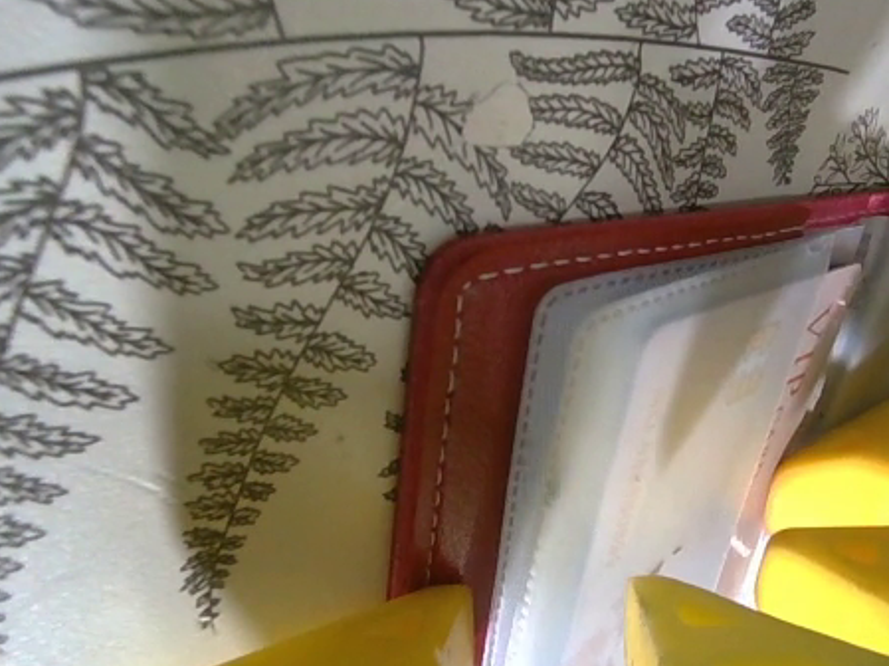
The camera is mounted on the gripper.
Gripper-to-card holder at 470,365 alignment offset, please. A rough figure will do. -> left by 1 cm / up by 4 cm
